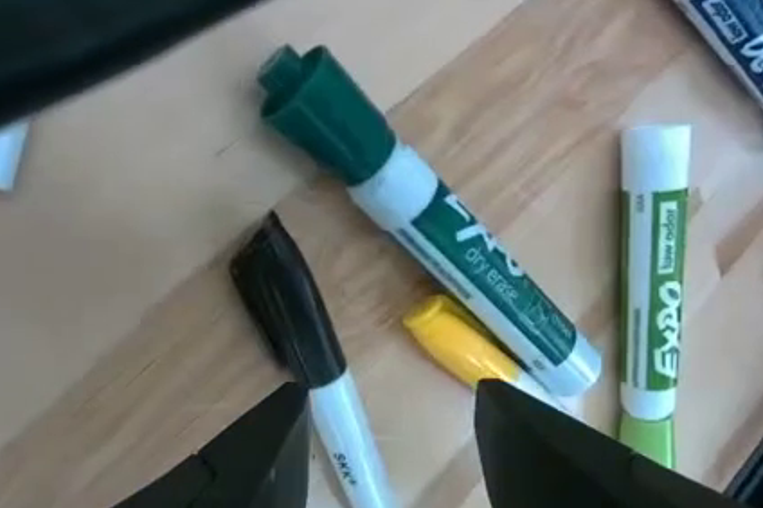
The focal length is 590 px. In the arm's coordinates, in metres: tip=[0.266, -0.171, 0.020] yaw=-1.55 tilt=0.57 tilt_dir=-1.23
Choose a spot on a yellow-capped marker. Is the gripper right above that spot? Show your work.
Yellow-capped marker: at (443, 326)
Going straight down, the gripper lands at: (340, 380)
Gap right in the image ≈ 0.028 m
Gap up in the image ≈ 0.008 m
Image right, in the arm's axes = (cos(yaw), sin(yaw)) = (cos(-1.55), sin(-1.55)) = (0.021, -1.000)
Image up, in the arm's axes = (-sin(yaw), cos(yaw)) = (1.000, 0.021)
Move = gap right × image right + gap up × image up = 0.028 × (0.021, -1.000) + 0.008 × (1.000, 0.021) = (0.009, -0.028) m
Goal = tip + move = (0.266, -0.171) + (0.009, -0.028) = (0.275, -0.199) m
Distance to move = √(0.009² + (-0.028)²) = 0.029 m
Lined up (within 0.02 m)? 0.029 ≥ 0.02, so no
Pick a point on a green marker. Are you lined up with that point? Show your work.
Green marker: at (655, 146)
Going straight down, the gripper lands at: (340, 380)
Gap right in the image ≈ 0.099 m
Gap up in the image ≈ 0.053 m
Image right, in the arm's axes = (cos(yaw), sin(yaw)) = (cos(-1.55), sin(-1.55)) = (0.021, -1.000)
Image up, in the arm's axes = (-sin(yaw), cos(yaw)) = (1.000, 0.021)
Move = gap right × image right + gap up × image up = 0.099 × (0.021, -1.000) + 0.053 × (1.000, 0.021) = (0.055, -0.098) m
Goal = tip + move = (0.266, -0.171) + (0.055, -0.098) = (0.321, -0.269) m
Distance to move = √(0.055² + (-0.098)²) = 0.112 m
Lined up (within 0.02 m)? 0.112 ≥ 0.02, so no
